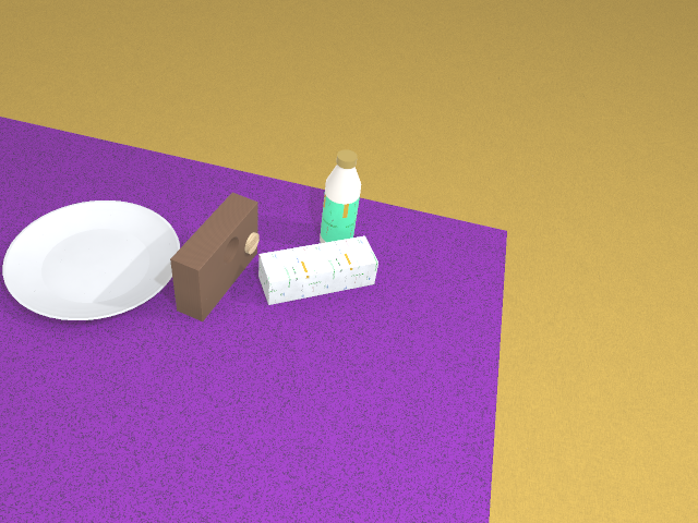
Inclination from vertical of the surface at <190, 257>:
90°
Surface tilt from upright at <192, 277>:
0°
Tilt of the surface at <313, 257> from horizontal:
0°
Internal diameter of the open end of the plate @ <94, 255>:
0.243m
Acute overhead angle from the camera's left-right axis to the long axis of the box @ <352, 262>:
20°
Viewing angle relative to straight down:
44°
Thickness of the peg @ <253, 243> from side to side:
0.034m
